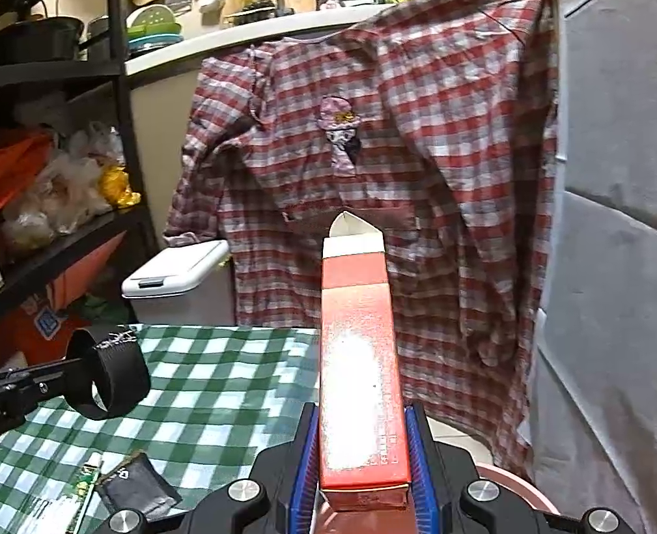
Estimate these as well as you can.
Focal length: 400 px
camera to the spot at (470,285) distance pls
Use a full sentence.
In camera coordinates, the spot at (470,285) has a depth of 0.538 m.
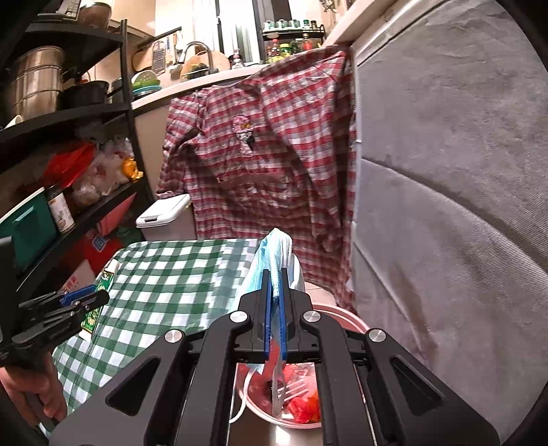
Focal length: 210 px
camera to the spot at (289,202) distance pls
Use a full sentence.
In camera coordinates, the spot at (289,202) has a depth of 0.666 m.
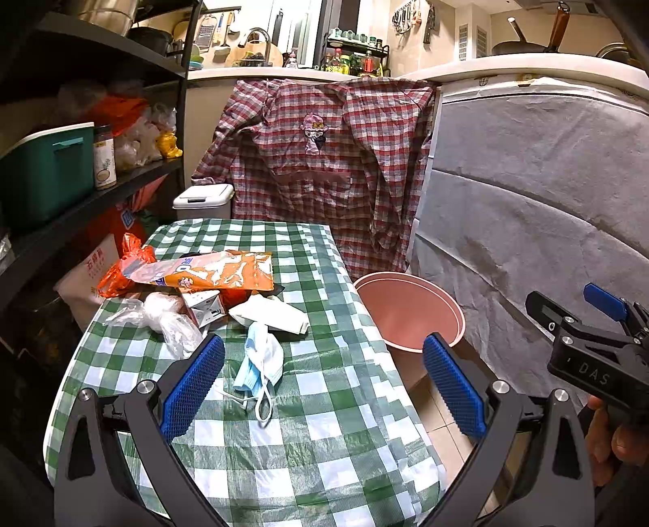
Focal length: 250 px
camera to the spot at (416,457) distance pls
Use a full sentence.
In camera coordinates, the spot at (416,457) has a depth of 0.182 m.
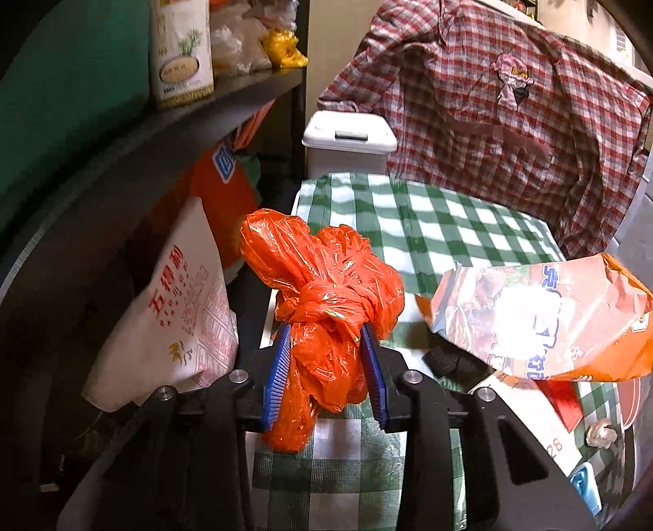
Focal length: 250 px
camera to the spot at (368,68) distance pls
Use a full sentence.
In camera coordinates, the spot at (368,68) has a depth of 0.462 m.
